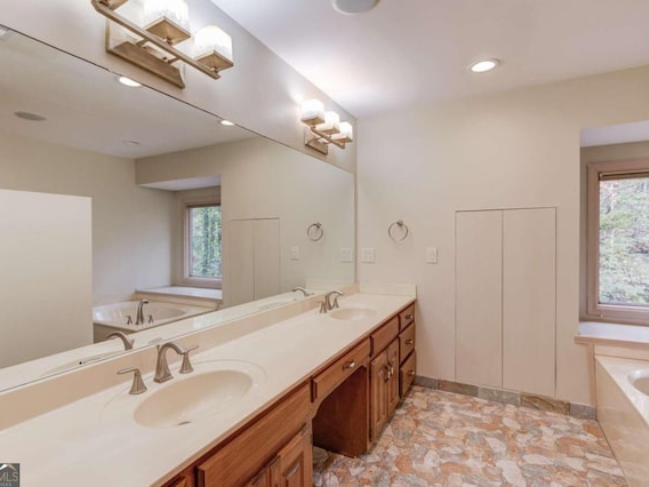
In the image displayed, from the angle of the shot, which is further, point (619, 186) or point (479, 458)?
point (619, 186)

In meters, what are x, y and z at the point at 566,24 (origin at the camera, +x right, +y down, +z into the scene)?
(1.21, -1.10, 1.76)

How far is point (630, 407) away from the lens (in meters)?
1.76

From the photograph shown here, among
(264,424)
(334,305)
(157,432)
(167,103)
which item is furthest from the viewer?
(334,305)

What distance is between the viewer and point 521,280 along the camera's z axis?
100 inches

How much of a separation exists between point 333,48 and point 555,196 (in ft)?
5.93

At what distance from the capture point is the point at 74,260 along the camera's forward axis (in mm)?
1127

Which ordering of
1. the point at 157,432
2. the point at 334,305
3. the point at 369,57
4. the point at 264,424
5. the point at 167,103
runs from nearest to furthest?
the point at 157,432, the point at 264,424, the point at 167,103, the point at 369,57, the point at 334,305

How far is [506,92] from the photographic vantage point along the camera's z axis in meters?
2.54

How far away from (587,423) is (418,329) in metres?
1.20

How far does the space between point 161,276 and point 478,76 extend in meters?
2.29

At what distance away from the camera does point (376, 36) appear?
1818mm

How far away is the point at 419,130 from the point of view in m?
2.81

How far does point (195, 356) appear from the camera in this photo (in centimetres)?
146

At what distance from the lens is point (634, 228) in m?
2.76

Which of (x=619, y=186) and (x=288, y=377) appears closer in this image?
(x=288, y=377)

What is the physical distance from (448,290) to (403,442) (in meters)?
1.18

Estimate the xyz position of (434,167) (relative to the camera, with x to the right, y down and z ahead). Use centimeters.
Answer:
(88, -61, 277)

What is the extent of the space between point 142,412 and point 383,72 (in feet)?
7.29

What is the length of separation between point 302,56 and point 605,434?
2.95 metres

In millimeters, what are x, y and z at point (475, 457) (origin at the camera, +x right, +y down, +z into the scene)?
(847, 1203, 1947)

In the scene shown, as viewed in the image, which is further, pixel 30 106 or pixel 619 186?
pixel 619 186

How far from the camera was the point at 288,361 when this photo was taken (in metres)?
1.40
